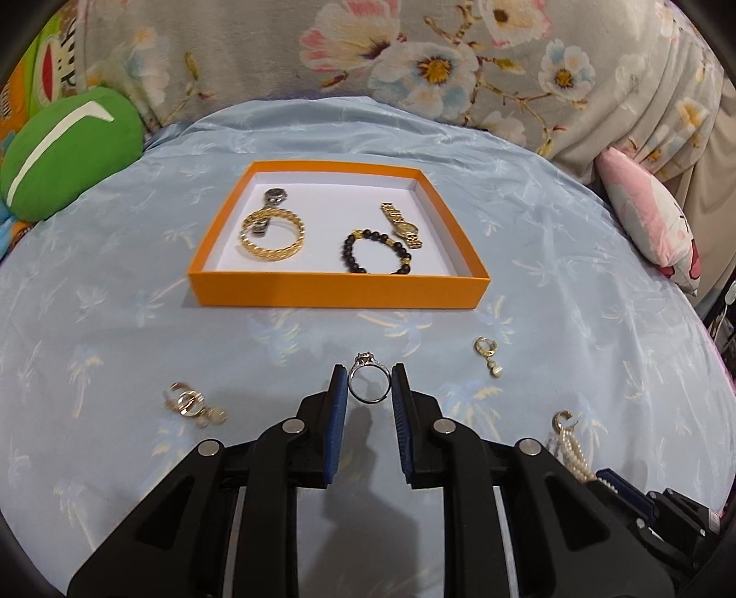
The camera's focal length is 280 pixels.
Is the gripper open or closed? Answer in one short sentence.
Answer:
The gripper is closed on a ring, which keeps its jaws slightly apart.
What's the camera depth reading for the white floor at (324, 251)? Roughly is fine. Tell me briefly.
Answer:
That's 233mm.
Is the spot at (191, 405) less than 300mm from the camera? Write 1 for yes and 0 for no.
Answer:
1
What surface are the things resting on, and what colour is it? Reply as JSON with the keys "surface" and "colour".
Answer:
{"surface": "fabric sheet", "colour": "light blue"}
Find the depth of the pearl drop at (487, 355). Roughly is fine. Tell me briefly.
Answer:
178mm, roughly.
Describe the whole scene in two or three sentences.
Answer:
A black gripper holds a silver-coloured ring above a light blue patterned sheet. Behind it is an open orange box with a white inside, holding two watches, a gold bangle and a black beaded bracelet. A few more small pieces of jewellery lie loose on the sheet, with floral fabric and cushions in the background.
